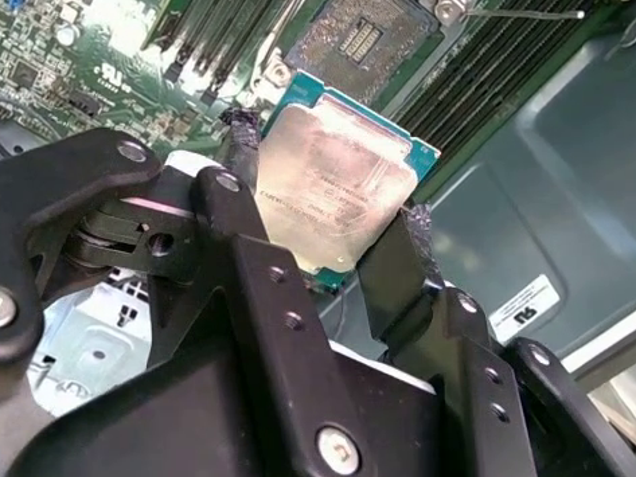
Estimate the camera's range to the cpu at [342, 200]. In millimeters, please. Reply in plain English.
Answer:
In this image, the depth of the cpu at [342, 200] is roughly 146 mm.
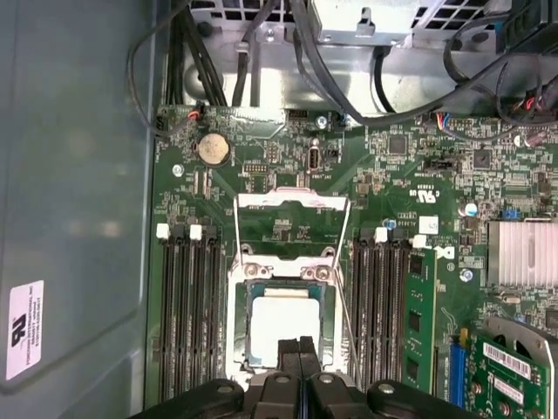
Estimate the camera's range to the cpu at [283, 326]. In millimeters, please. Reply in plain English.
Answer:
In this image, the depth of the cpu at [283, 326] is roughly 219 mm.
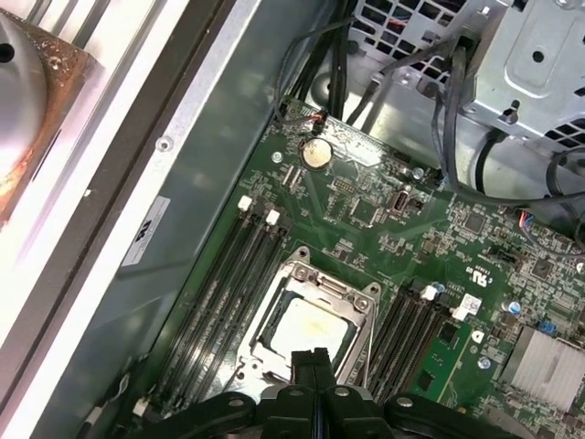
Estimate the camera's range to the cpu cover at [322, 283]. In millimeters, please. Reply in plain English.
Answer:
In this image, the depth of the cpu cover at [322, 283] is roughly 246 mm.
